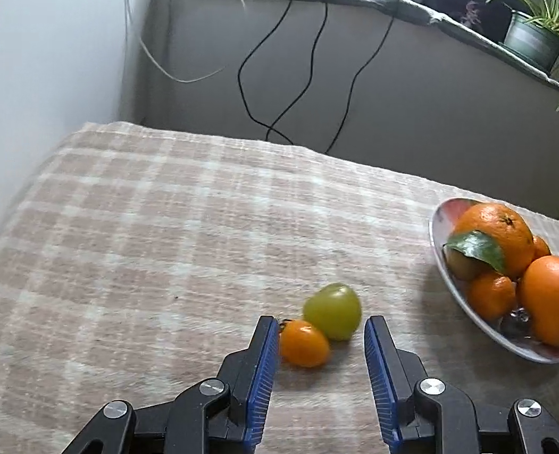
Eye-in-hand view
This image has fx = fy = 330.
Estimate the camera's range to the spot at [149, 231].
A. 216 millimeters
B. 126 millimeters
A
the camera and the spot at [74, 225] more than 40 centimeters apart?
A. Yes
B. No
B
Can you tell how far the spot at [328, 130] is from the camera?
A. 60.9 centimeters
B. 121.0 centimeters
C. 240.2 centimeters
A
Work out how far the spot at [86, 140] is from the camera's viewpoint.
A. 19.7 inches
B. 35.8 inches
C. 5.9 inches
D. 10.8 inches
D
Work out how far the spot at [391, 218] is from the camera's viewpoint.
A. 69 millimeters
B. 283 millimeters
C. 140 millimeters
B
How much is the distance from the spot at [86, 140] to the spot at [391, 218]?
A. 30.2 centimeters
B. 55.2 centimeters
A
